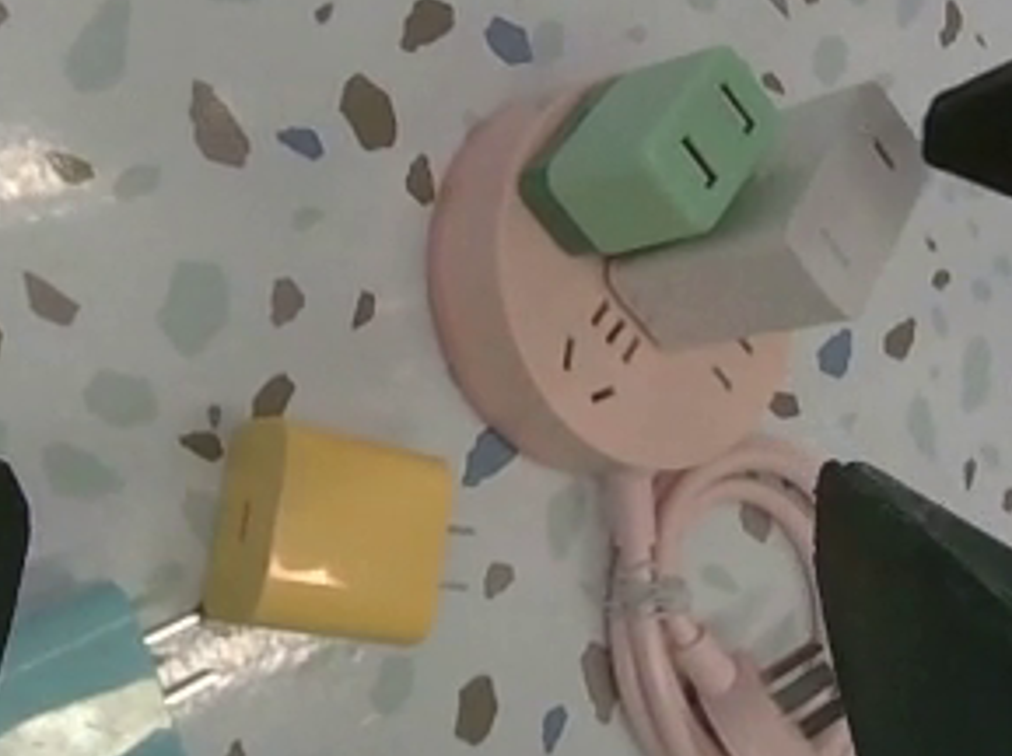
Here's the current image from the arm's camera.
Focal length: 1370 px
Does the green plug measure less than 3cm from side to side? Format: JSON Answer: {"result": false}
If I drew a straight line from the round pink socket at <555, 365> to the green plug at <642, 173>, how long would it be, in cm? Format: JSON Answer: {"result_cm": 5.6}
